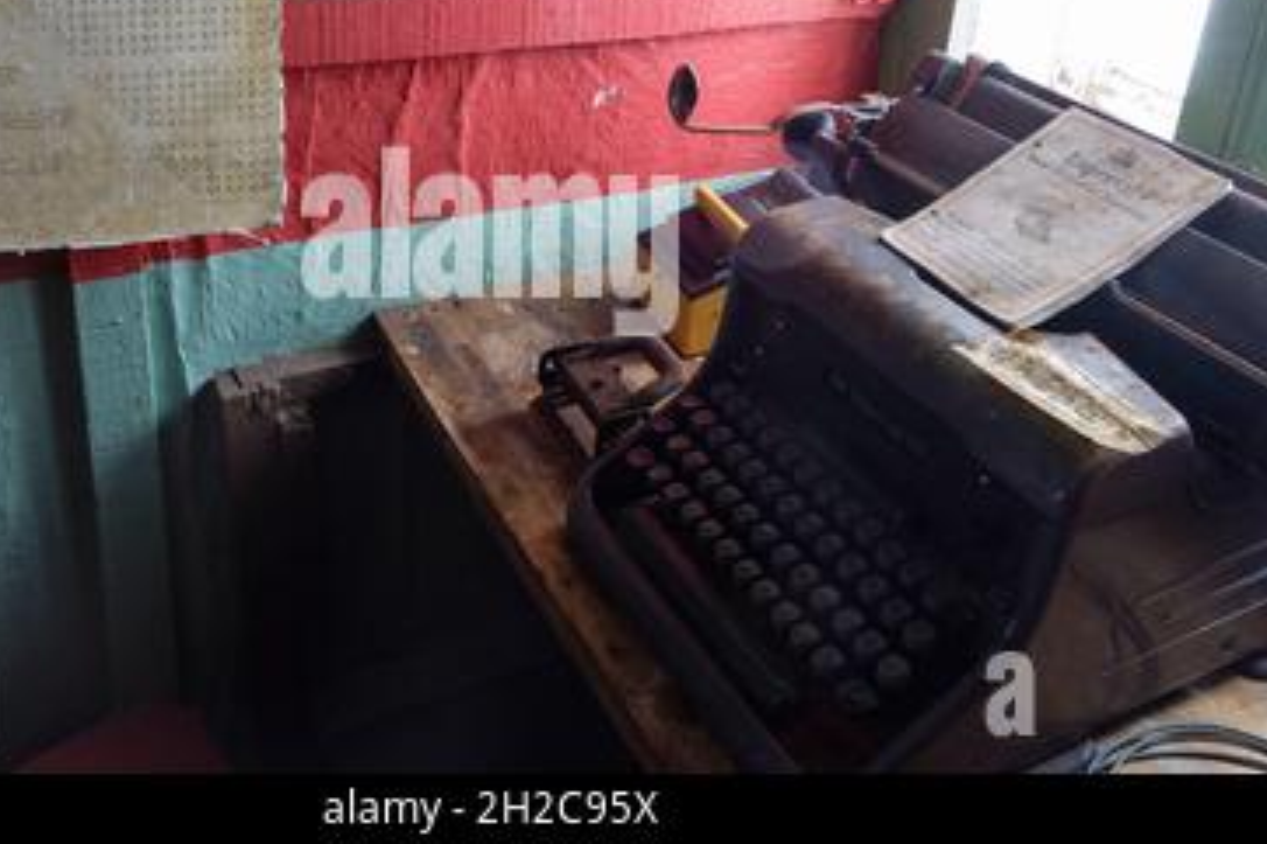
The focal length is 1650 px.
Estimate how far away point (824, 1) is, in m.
1.259
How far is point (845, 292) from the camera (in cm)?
86.0
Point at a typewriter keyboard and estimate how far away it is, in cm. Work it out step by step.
Position in the image: (789, 565)
Opposite edges: (642, 436), (939, 691)
Size in the image = sqrt((939 - 642)^2 + (691 - 436)^2) = 391 px
True size ≈ 19.9 cm
Depth = focal length * true size / size in the image = 1650 * 19.9 / 391 = 84.0 cm
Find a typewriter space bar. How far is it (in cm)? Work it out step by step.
Position in the image: (701, 611)
Opposite edges: (624, 513), (782, 709)
Size in the image = sqrt((782 - 624)^2 + (709 - 513)^2) = 252 px
True size ≈ 12.9 cm
Depth = focal length * true size / size in the image = 1650 * 12.9 / 252 = 84.5 cm
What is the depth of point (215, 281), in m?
1.131
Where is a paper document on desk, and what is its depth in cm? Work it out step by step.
Position in the image: (1058, 218)
Opposite edges: (918, 264), (1216, 173)
Size in the image = sqrt((1216 - 918)^2 + (264 - 173)^2) = 312 px
True size ≈ 16.2 cm
Depth = focal length * true size / size in the image = 1650 * 16.2 / 312 = 85.7 cm
